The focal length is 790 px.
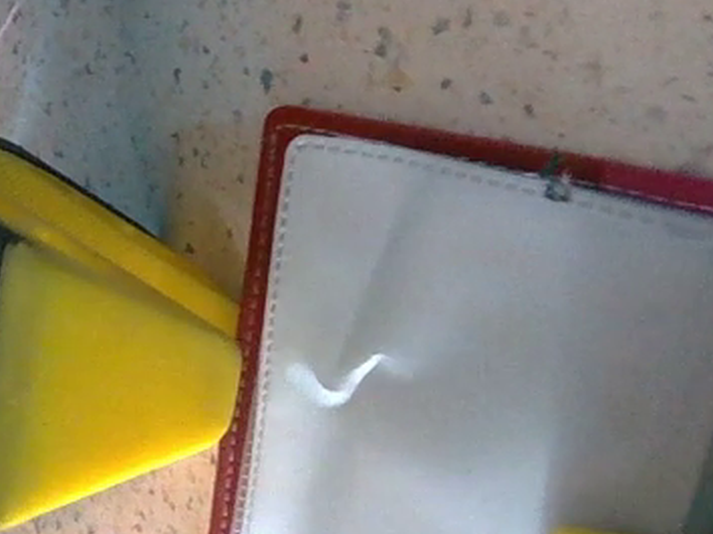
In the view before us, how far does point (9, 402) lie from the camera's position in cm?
8.6

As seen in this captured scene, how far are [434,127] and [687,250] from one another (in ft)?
0.129

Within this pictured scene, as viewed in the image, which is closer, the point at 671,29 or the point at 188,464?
the point at 671,29

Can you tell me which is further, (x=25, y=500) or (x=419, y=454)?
(x=419, y=454)

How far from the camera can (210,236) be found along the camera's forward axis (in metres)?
0.156

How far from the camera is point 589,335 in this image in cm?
10.4

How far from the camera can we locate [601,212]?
10.2 cm

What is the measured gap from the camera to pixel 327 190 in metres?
0.133

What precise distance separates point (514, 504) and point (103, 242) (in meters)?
0.083

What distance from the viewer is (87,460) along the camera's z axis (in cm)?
9.4

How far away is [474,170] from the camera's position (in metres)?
0.114

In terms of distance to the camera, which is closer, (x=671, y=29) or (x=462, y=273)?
(x=671, y=29)

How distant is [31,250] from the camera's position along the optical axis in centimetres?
8.5

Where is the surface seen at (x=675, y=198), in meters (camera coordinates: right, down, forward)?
(0.036, -0.008, 0.096)

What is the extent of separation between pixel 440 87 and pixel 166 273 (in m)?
0.061

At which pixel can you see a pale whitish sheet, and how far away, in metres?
[494, 468], 0.115 metres

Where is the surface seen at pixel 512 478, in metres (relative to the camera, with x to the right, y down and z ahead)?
(0.021, 0.030, 0.113)

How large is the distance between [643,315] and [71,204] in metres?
0.099
